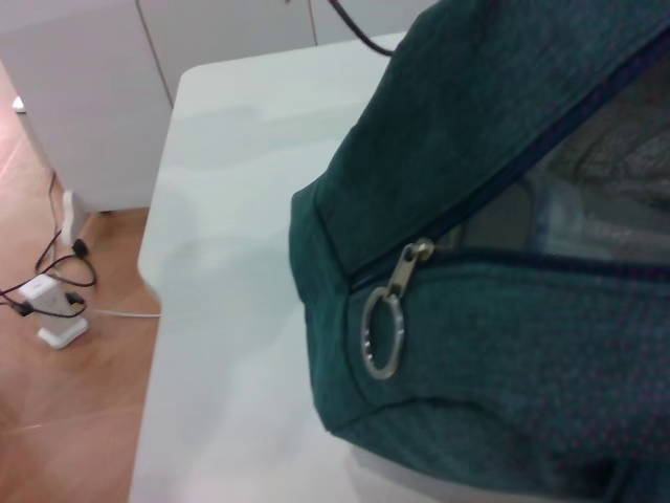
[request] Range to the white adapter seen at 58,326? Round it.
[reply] 146 cm
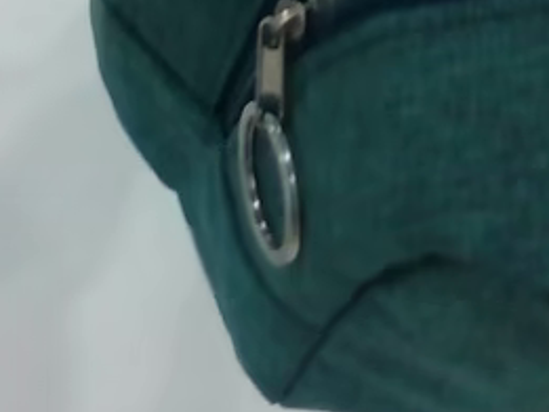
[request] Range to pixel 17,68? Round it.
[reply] 49 cm
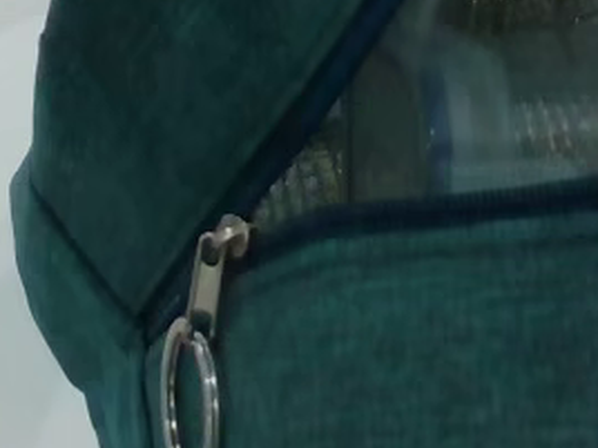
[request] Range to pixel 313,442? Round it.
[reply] 20 cm
